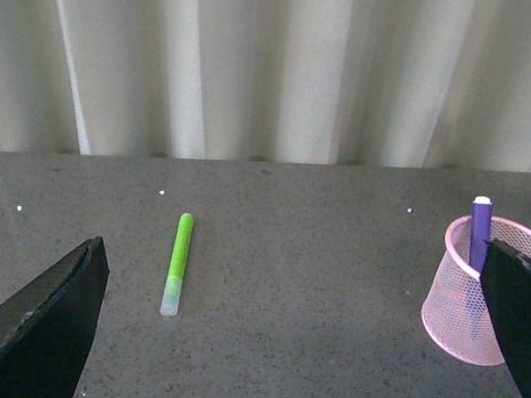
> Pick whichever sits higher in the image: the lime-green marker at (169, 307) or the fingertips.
The fingertips.
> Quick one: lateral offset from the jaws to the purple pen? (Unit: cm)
Right by 20 centimeters.
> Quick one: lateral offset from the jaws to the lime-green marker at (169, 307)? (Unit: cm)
Left by 8 centimeters.
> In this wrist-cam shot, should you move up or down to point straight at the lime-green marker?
Down.
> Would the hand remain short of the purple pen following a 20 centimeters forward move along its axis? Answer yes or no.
Yes.
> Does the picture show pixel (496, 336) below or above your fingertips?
Below.
